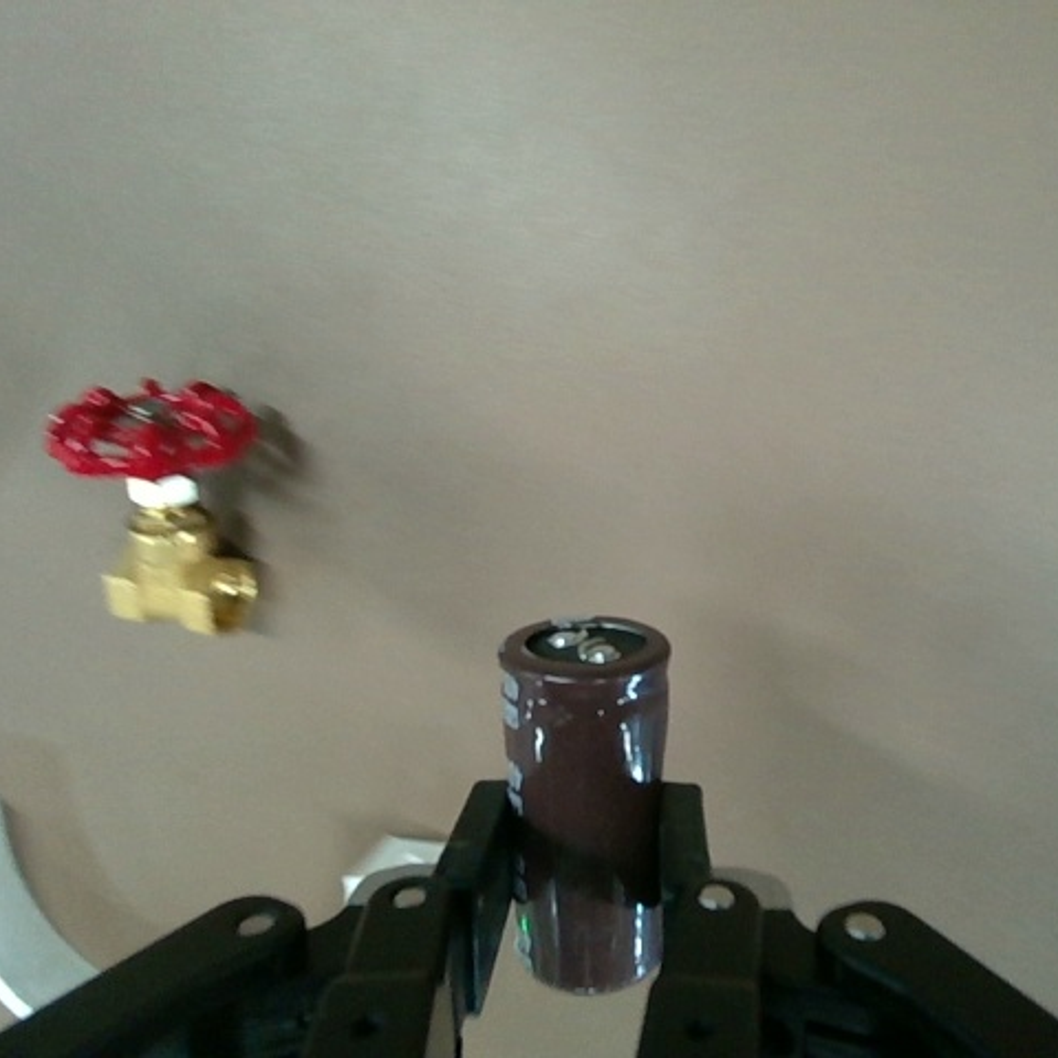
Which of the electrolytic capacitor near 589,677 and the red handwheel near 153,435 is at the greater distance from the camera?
The red handwheel
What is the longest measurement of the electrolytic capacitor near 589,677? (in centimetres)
6.6 cm
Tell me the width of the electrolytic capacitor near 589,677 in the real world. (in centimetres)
2.5 cm
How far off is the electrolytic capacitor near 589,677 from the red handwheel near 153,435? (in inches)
6.2 in
